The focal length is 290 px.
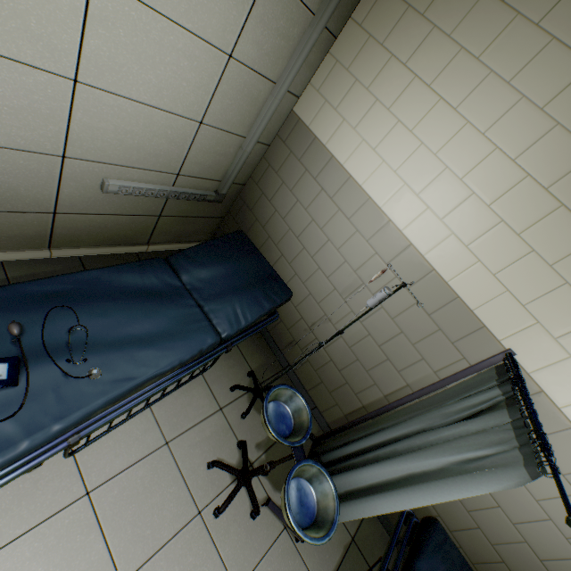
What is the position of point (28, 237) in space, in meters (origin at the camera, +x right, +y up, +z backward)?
(-1.93, 0.36, -2.14)

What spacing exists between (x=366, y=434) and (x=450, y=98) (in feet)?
7.84

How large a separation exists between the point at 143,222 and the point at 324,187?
171 cm

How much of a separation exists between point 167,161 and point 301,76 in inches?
51.2

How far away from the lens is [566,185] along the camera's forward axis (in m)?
1.62

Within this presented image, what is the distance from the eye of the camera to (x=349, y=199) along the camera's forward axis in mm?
2406

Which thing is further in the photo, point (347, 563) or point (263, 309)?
point (347, 563)

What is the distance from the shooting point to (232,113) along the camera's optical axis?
7.47 ft

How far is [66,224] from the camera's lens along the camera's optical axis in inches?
88.0

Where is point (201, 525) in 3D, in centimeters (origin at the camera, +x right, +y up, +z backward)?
(-56, -160, -189)

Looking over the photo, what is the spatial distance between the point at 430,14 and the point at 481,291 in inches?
73.1

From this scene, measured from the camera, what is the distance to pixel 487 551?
86.0 inches

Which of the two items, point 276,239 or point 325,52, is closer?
point 325,52

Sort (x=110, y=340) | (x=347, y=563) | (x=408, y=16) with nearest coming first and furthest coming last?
(x=110, y=340) → (x=408, y=16) → (x=347, y=563)

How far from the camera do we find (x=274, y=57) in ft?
6.86

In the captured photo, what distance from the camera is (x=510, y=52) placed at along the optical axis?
1672 mm

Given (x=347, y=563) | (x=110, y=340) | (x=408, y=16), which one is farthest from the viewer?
(x=347, y=563)

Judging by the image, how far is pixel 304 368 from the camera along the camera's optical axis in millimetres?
2988

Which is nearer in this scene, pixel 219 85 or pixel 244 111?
pixel 219 85

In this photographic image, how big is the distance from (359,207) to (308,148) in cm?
74

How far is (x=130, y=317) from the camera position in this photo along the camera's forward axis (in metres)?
1.62

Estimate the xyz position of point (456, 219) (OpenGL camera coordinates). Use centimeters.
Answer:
(118, 45, -197)

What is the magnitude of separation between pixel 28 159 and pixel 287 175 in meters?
1.90
